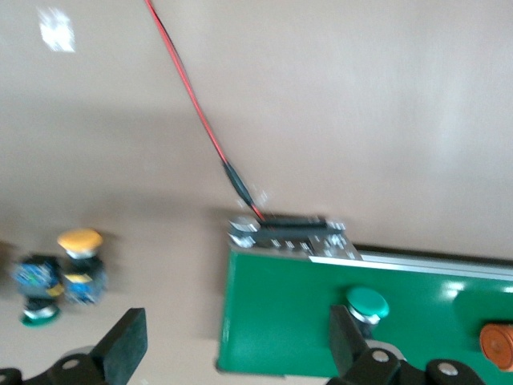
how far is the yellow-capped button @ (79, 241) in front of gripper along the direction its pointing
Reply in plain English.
173 millimetres or so.
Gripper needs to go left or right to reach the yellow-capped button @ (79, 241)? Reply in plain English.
For the yellow-capped button @ (79, 241), it's left.
